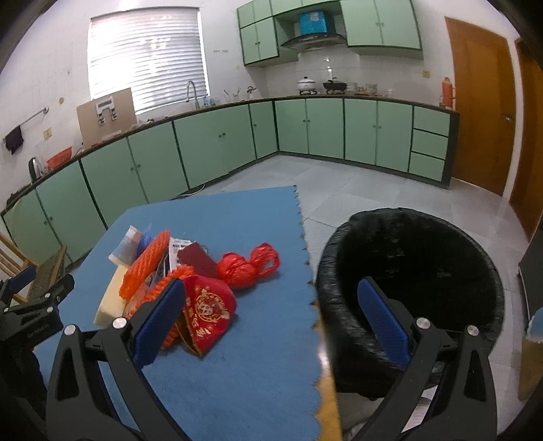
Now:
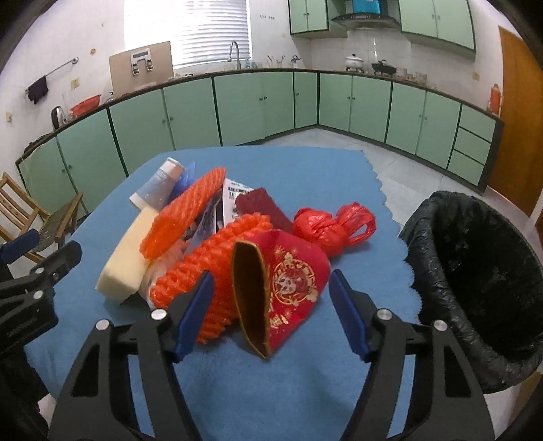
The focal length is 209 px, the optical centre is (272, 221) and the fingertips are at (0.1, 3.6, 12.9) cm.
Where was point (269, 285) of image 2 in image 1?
[192, 310]
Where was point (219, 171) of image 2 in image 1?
[164, 235]
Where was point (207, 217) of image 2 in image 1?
[160, 268]
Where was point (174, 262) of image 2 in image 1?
[140, 300]
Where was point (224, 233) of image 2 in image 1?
[165, 280]
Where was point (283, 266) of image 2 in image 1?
[201, 297]
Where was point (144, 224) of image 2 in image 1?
[119, 277]
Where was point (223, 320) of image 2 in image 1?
[172, 333]
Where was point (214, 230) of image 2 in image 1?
[164, 277]
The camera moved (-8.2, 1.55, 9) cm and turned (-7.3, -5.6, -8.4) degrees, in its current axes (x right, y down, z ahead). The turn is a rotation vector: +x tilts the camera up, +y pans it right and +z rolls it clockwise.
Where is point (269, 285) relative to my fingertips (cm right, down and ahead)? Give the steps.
Match in image 1: (192, 310)
Lens distortion: too large to triangulate
Estimated depth ≈ 13.7 cm
Right of the camera = (x - centre x) * depth / focal length = (269 - 272) * 13.7 / 209 = -0.2 cm
Down from the camera = (y - centre y) * depth / focal length = (285 - 221) * 13.7 / 209 = 4.2 cm
From the fingertips = (right, down, depth) - fingertips = (-0.2, 4.2, 13.7) - (0.1, 3.6, 12.9) = (-0.3, 0.6, 0.8) cm
Between the fingers? maybe
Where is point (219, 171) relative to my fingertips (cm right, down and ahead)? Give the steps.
Match in image 1: (164, 235)
Lens distortion: too large to triangulate
Estimated depth ≈ 23.1 cm
Right of the camera ≈ -6.2 cm
Down from the camera ≈ -5.8 cm
From the fingertips = (right, down, depth) - fingertips = (-6.2, -5.8, 23.1) - (0.1, 3.6, 12.9) = (-6.3, -9.4, 10.2) cm
Between the fingers? no
